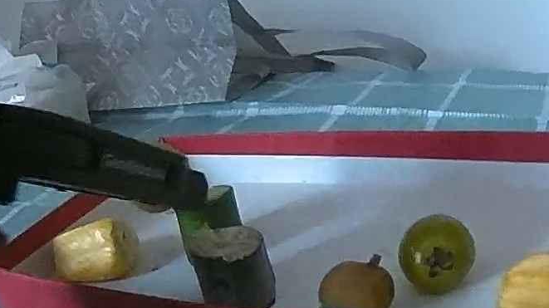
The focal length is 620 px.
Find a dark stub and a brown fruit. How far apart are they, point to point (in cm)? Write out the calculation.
Dark stub: at (232, 266), depth ≈ 26.6 cm
Brown fruit: at (355, 285), depth ≈ 25.7 cm
Difference in the image plane ≈ 5.4 cm
Depth difference = 26.6 − 25.7 = 0.9 cm
Total distance = √(difference in the image plane² + depth difference²) = √(5.4² + 0.9²) = 5.5 cm
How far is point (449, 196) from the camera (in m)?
0.368
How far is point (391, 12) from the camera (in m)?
0.824
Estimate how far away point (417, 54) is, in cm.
67.7
